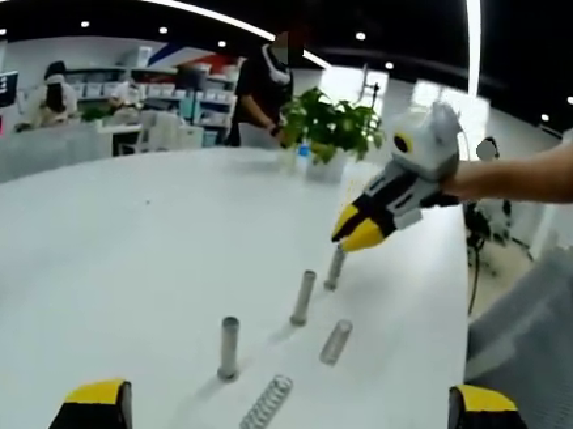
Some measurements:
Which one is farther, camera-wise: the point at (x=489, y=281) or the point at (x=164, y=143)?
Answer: the point at (x=164, y=143)
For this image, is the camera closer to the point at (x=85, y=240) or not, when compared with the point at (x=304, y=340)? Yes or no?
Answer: no
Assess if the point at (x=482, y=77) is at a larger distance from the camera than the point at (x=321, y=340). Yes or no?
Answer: yes
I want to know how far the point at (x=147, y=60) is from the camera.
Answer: approx. 13.4 ft
